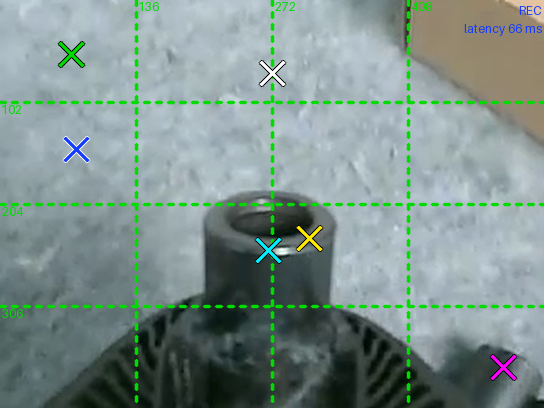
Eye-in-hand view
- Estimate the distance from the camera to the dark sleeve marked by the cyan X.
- About 9.6 cm.
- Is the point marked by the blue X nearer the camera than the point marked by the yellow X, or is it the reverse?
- The point marked by the yellow X.
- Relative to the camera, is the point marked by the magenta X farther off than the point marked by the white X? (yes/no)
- No.
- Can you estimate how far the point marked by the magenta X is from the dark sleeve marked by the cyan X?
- About 11.1 cm.
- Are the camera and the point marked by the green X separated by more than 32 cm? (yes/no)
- No.
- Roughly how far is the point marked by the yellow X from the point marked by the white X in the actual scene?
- About 15.1 cm.
